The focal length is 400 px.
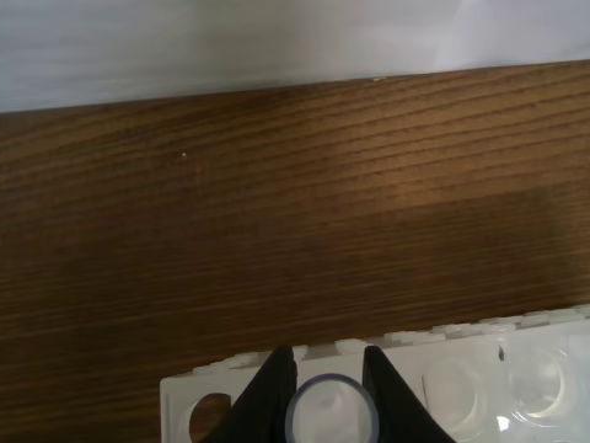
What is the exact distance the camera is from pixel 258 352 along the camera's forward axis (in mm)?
198

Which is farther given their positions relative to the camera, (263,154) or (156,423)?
(263,154)

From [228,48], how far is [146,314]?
0.464ft

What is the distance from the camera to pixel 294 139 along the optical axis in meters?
0.227

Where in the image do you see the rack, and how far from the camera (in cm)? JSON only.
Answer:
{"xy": [519, 377], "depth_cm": 10.9}

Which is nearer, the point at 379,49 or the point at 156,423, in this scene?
the point at 156,423

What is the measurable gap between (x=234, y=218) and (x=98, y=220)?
0.073 metres

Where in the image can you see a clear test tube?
(333,412)

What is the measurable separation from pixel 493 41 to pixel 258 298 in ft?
0.621

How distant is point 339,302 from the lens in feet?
0.661

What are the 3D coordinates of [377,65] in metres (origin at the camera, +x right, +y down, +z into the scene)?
(0.048, -0.089, 0.225)

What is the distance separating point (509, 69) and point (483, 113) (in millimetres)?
37

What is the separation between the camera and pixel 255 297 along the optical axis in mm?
205

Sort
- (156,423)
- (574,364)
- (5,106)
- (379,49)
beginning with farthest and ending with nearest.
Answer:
(5,106), (379,49), (156,423), (574,364)

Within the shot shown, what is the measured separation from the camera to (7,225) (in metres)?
0.226

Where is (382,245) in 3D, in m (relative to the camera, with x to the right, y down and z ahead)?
(0.047, 0.013, 0.208)

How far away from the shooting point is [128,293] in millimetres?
210

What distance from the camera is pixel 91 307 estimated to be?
20.9 centimetres

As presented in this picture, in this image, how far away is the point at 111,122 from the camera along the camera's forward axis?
23.6cm
